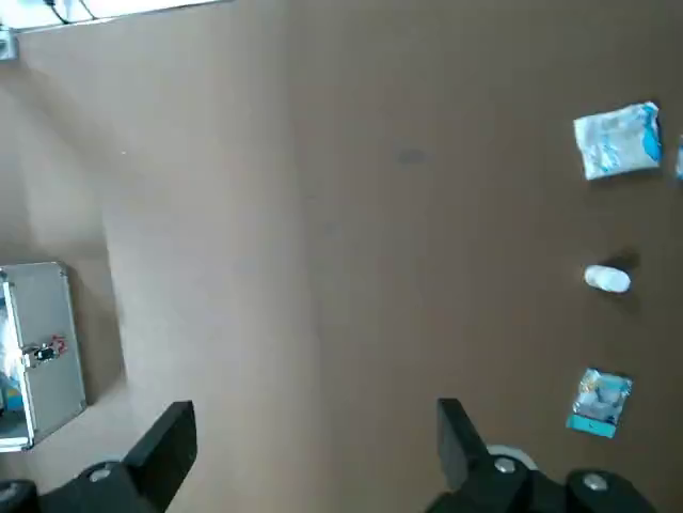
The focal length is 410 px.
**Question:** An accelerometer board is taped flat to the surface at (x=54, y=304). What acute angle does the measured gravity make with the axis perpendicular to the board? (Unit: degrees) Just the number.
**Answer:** 89

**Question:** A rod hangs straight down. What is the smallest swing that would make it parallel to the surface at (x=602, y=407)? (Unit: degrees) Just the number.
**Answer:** 88

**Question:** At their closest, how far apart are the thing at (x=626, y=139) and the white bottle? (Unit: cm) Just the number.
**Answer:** 12.9

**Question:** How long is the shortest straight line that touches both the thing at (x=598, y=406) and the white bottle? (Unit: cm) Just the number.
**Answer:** 13.1

